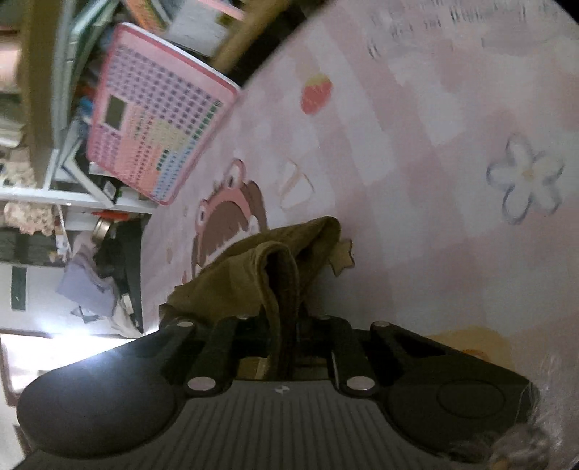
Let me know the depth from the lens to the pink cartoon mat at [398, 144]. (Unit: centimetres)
14.9 centimetres
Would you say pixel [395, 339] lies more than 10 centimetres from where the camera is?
No
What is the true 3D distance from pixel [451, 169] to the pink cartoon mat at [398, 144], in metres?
0.040 metres
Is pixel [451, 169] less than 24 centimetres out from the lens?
Yes
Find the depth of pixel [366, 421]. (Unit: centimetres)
4.4 centimetres
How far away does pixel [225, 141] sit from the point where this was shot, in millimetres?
339 millimetres
